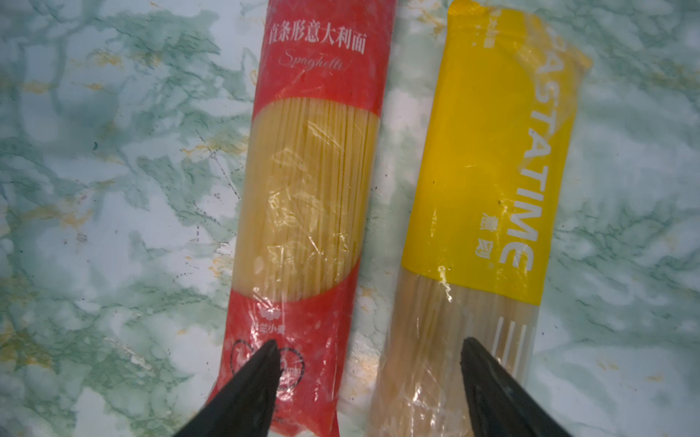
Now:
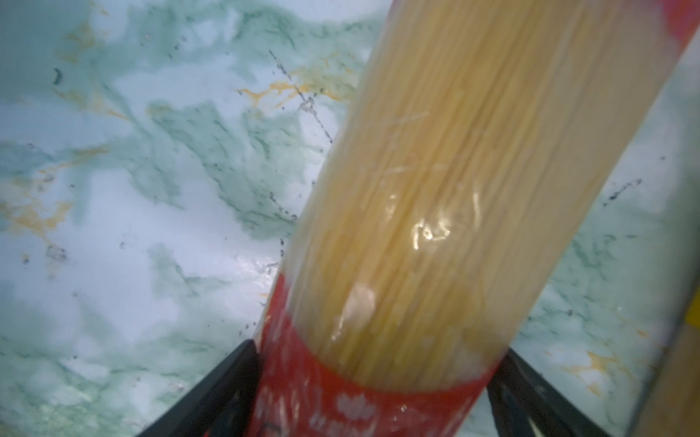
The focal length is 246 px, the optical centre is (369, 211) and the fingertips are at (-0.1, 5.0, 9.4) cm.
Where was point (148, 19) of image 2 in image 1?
[141, 117]
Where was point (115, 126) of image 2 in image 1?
[119, 169]
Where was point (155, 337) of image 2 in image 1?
[127, 285]
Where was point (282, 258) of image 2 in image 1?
[197, 236]
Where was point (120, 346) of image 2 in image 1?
[108, 291]
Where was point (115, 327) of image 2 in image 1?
[107, 280]
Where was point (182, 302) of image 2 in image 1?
[144, 263]
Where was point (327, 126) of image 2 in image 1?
[222, 165]
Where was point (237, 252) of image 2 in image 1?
[175, 234]
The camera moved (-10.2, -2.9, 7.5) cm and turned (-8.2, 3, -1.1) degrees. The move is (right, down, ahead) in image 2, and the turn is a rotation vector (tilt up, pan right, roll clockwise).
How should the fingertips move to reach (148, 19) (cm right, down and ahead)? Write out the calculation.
Same point in image 1: (141, 117)
Lens distortion: small, but non-square pixels can throw off triangulation
Depth ≈ 9.4 cm
Right of the camera ≈ -8.5 cm
Down from the camera ≈ -6.9 cm
From the fingertips = (right, down, depth) - fingertips = (-8.5, -6.9, 9.4) - (-0.1, 5.0, 9.4) = (-8.4, -11.9, 0.0) cm
Between the fingers? no
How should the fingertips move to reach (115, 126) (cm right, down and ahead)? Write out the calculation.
Same point in image 1: (119, 169)
Lens distortion: small, but non-square pixels can throw off triangulation
Depth ≈ 9.9 cm
Right of the camera ≈ -10.3 cm
Down from the camera ≈ -3.2 cm
From the fingertips = (right, down, depth) - fingertips = (-10.3, -3.2, 9.9) - (-0.1, 5.0, 9.4) = (-10.2, -8.2, 0.5) cm
Between the fingers? no
